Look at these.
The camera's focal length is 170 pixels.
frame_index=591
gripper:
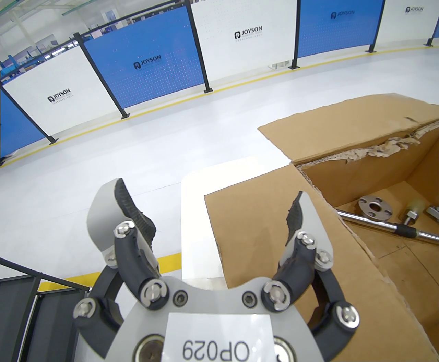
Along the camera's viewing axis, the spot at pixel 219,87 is 8.2 feet out.
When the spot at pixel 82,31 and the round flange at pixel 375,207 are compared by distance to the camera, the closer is the round flange at pixel 375,207.
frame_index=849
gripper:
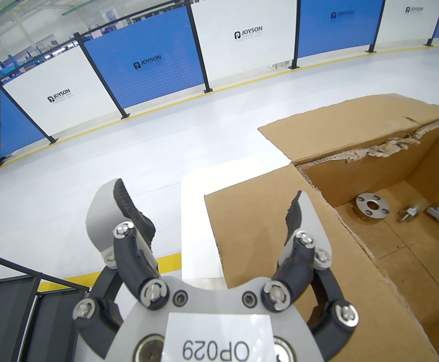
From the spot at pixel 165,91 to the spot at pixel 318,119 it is 8.7 feet.
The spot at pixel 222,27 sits 6.7 feet from the camera.
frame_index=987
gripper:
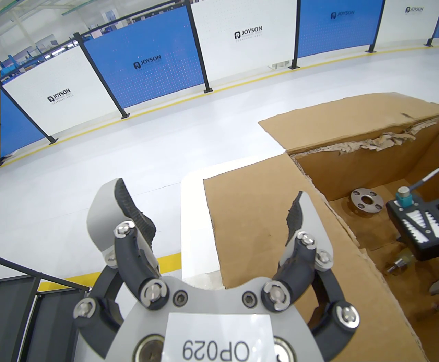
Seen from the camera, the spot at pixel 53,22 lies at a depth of 5.7 feet.
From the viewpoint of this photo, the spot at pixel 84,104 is 7.6 feet away.
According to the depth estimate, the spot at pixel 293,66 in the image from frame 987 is 8.2 feet from the camera.
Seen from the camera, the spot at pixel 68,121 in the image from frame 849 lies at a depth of 8.0 feet.
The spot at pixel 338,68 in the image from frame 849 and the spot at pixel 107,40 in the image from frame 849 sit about 10.4 feet from each other.
